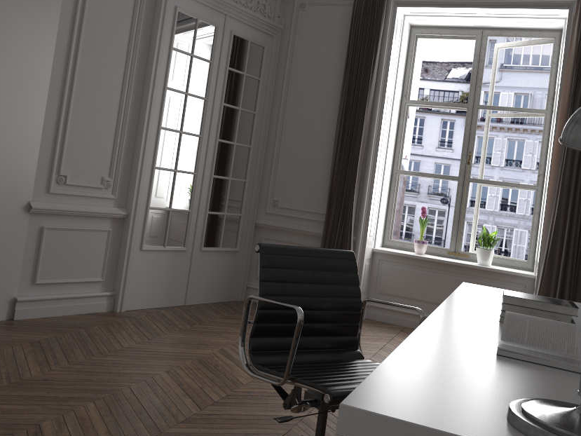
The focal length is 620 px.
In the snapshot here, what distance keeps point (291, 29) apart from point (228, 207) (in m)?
1.92

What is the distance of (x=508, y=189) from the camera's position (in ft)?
28.8

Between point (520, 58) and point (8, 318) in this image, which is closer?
point (8, 318)

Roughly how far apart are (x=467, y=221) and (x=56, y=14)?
21.4 feet

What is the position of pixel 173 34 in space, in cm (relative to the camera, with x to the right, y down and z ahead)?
(-96, -151, 497)

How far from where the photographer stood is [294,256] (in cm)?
242

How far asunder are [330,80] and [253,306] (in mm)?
2301

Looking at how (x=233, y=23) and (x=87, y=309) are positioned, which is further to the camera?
(x=233, y=23)

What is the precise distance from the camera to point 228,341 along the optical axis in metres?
4.56

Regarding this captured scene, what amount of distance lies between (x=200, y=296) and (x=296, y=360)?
3458 mm

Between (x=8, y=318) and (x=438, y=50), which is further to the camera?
(x=438, y=50)

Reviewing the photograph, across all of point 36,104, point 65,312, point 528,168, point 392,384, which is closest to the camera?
point 392,384

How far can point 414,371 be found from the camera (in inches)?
59.6

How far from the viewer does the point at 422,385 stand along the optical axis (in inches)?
55.6

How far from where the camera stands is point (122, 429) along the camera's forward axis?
9.12 ft

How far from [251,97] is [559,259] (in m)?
3.04

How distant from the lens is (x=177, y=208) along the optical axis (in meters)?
5.32

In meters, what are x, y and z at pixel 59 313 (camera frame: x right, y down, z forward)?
(-1.69, 0.70, 4.54)

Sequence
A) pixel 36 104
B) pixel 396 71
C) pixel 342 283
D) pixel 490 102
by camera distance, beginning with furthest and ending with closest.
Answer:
1. pixel 490 102
2. pixel 396 71
3. pixel 36 104
4. pixel 342 283

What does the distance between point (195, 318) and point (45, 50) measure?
2373mm

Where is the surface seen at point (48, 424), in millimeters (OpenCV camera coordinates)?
(-1040, 881, 2707)

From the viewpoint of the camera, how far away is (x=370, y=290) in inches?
244

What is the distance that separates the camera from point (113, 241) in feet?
16.0
